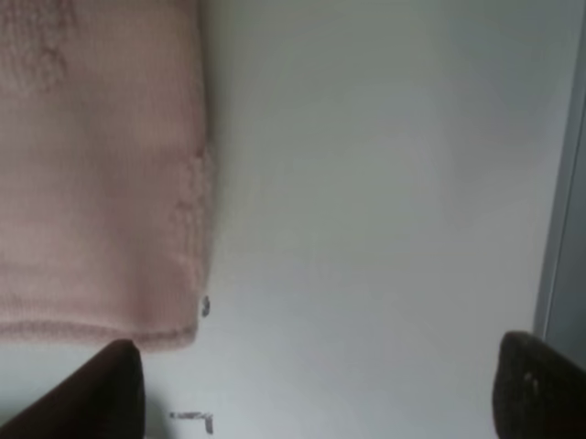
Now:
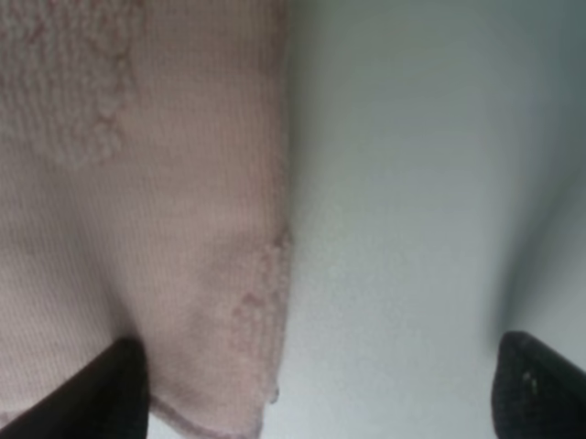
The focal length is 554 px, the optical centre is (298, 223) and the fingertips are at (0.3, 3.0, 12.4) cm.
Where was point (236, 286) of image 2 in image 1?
[169, 195]
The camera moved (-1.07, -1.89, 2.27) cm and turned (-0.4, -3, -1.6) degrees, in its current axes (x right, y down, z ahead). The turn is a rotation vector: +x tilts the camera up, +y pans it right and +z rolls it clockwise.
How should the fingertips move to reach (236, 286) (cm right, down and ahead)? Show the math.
In image 1: (169, 195)
Lens distortion: small
Without the rotation = (169, 195) rotated by (0.4, 3, 1.6) degrees = (200, 188)
Parallax in y = 188 - 286 = -98 px
Pixels from centre = 188 - 223 = -35 px
Depth = (focal length * move down - pixels from centre * move ahead) / parallax = (554 * (-1.89) - (-35) * 2.27) / (-98) = (-1047.06 - (-79.45)) / (-98) = -967.61 / (-98) = 9.9 cm
Right of the camera = (x - centre x) * depth / focal length = (236 - 298) * 9.9 / 554 = -1.1 cm
Down from the camera = (y - centre y) * depth / focal length = (286 - 223) * 9.9 / 554 = 1.1 cm
From the fingertips = (right, down, depth) - fingertips = (-1.1, 1.1, 9.9) - (0.3, 3.0, 12.4) = (-1.4, -1.9, -2.5) cm
Would closing now pinch that exact spot? no
